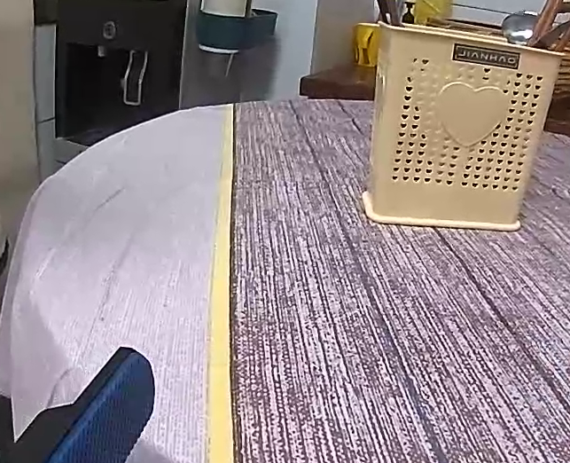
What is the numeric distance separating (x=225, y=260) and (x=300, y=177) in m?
0.171

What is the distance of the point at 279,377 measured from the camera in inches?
10.13

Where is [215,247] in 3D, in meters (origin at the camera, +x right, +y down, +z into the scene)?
(-0.048, 0.011, 0.372)

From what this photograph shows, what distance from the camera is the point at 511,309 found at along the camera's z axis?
31.8cm

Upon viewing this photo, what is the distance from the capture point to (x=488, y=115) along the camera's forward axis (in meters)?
0.385

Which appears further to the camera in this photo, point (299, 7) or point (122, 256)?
point (299, 7)

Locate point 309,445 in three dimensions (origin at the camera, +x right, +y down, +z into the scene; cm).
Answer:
(0.8, 9.0, 21.7)

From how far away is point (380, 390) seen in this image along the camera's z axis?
25.0cm

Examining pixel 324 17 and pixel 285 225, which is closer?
pixel 285 225

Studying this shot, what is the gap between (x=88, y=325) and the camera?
281mm

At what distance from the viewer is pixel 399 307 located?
1.043 feet

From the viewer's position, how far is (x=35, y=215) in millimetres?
394

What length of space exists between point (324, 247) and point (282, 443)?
0.613 ft

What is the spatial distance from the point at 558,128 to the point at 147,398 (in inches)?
37.37

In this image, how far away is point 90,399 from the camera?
94 millimetres

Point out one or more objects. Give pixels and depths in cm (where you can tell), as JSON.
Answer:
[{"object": "round table", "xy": [458, 351], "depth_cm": 27.9}, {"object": "metal spoon", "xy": [519, 27]}, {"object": "cream perforated utensil holder", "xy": [454, 146], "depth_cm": 40.0}, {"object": "water dispenser", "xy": [121, 41]}]

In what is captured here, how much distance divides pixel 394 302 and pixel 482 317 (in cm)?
5.4

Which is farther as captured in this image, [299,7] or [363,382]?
[299,7]
